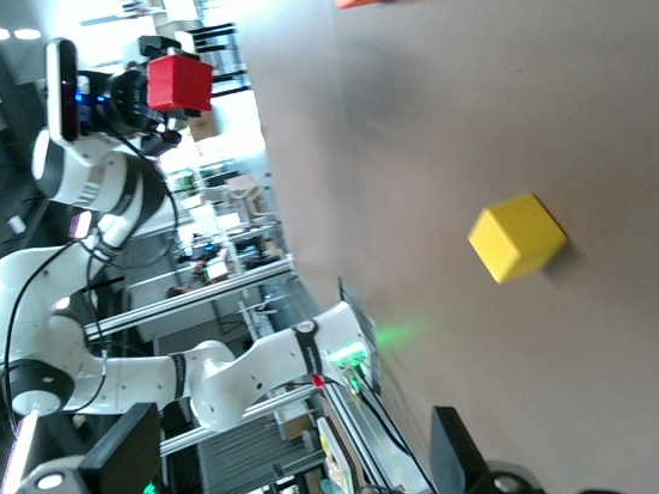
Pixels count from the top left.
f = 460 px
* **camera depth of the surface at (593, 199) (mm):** 329
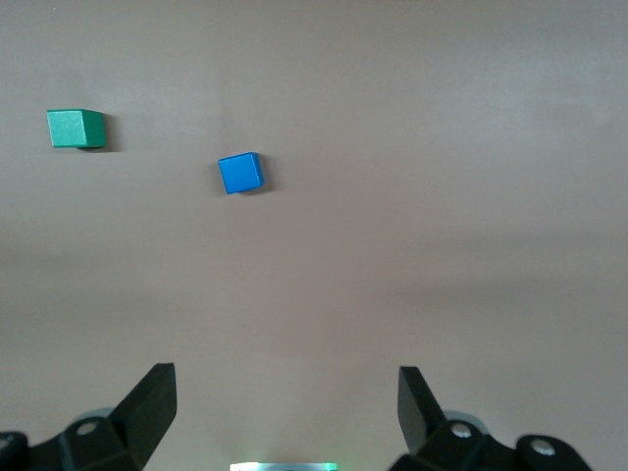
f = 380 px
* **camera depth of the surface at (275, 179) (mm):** 576
